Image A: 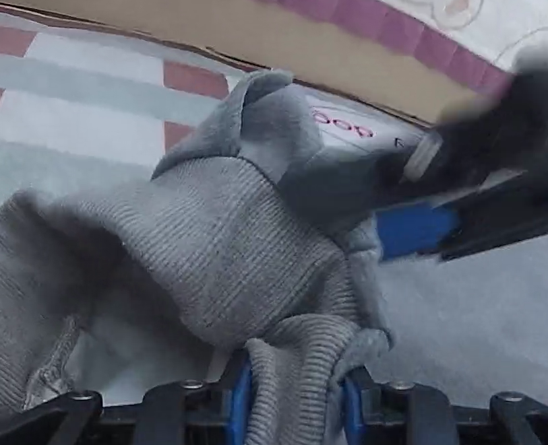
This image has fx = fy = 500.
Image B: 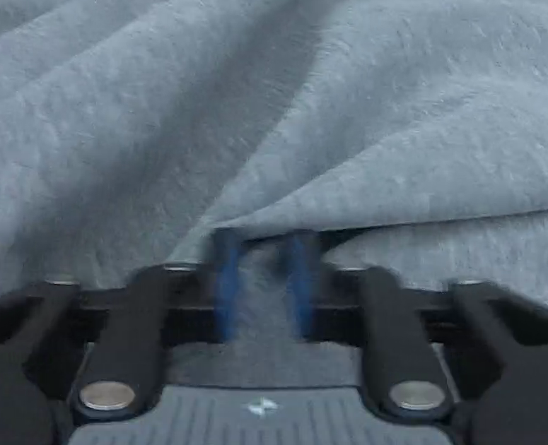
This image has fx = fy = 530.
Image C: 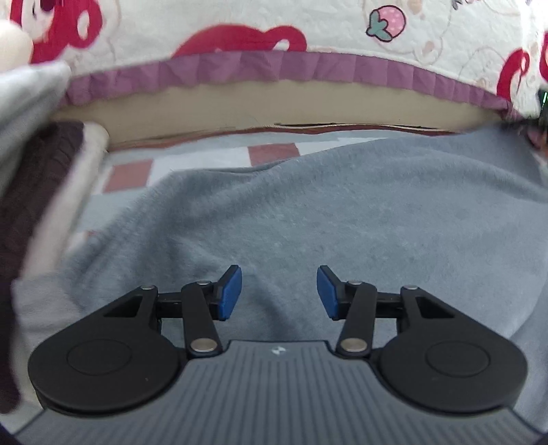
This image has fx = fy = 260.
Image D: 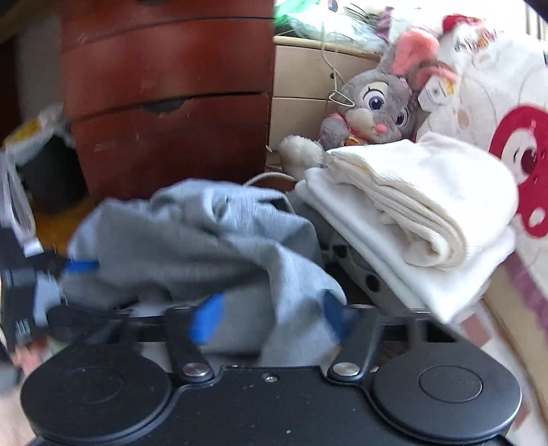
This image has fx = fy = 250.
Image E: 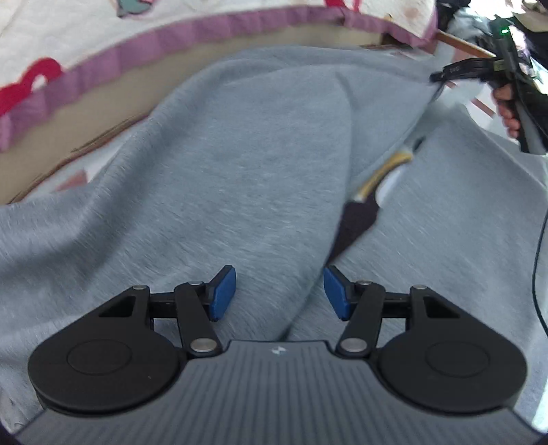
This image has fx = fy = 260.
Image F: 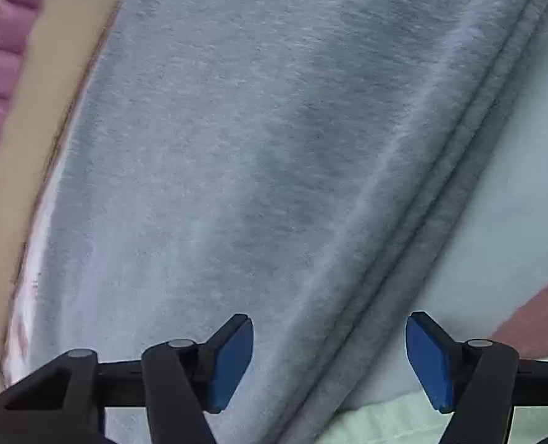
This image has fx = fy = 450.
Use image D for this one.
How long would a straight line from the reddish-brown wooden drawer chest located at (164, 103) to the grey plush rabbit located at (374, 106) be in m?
about 0.444 meters

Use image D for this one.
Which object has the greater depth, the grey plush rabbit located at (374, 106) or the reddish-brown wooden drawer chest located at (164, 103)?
the grey plush rabbit

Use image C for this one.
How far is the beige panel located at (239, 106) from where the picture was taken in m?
about 0.358 meters

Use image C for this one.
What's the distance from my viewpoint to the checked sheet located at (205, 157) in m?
about 0.345 meters

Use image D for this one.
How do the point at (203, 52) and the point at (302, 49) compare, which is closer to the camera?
the point at (203, 52)

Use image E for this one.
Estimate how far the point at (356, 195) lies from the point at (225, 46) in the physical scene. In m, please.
about 0.321 meters

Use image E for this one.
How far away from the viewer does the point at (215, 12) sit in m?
about 0.286 meters

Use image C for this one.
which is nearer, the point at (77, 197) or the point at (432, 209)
the point at (77, 197)

